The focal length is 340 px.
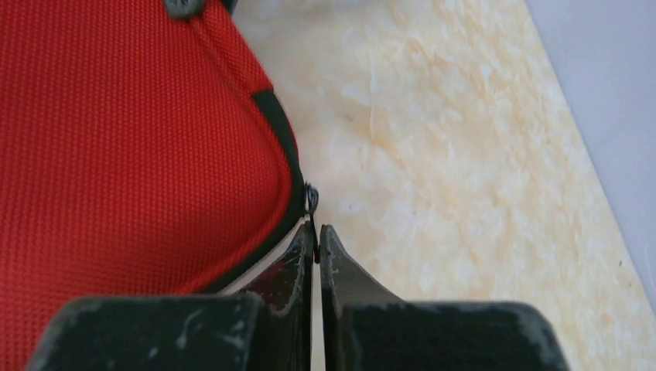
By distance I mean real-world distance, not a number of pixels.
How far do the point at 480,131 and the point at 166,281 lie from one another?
10.79 inches

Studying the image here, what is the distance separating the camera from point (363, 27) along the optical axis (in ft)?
0.859

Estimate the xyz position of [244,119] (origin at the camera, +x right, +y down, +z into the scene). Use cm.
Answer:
(-3.6, -2.9, 14.3)

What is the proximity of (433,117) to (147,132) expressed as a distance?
0.713 feet

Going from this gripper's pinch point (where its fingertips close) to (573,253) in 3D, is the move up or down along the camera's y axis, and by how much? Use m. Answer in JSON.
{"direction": "down", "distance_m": 0.044}

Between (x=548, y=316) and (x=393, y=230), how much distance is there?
0.595ft

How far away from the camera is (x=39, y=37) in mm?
128

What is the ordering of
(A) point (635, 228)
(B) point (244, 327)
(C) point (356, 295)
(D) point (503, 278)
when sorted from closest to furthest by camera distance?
1. (B) point (244, 327)
2. (C) point (356, 295)
3. (D) point (503, 278)
4. (A) point (635, 228)

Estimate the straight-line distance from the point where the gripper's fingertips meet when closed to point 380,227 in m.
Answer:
0.101

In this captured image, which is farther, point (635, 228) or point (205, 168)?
point (635, 228)

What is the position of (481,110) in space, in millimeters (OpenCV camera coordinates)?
(139, -70, 301)

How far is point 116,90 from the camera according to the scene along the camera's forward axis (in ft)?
0.437

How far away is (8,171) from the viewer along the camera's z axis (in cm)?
12.1

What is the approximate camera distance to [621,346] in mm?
334

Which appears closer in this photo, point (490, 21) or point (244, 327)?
point (244, 327)

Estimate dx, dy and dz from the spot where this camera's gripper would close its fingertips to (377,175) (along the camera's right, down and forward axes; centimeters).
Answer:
(4.0, -3.0, 9.7)

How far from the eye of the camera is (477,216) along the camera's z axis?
0.920 ft

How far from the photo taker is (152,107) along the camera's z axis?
135 millimetres

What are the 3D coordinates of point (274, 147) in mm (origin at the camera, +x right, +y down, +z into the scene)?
(-23, -17, 144)

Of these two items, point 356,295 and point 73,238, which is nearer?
point 356,295

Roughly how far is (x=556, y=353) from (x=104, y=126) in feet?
0.504

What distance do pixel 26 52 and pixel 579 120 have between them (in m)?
0.450

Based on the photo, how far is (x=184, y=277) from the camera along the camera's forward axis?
0.134m

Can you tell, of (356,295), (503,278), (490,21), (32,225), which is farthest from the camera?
(490,21)

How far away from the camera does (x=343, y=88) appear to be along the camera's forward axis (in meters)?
0.245

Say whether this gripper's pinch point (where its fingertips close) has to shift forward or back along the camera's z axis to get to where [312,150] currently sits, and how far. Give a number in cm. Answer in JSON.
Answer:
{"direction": "forward", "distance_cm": 7.9}

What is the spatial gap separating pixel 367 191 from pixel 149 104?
0.151 meters
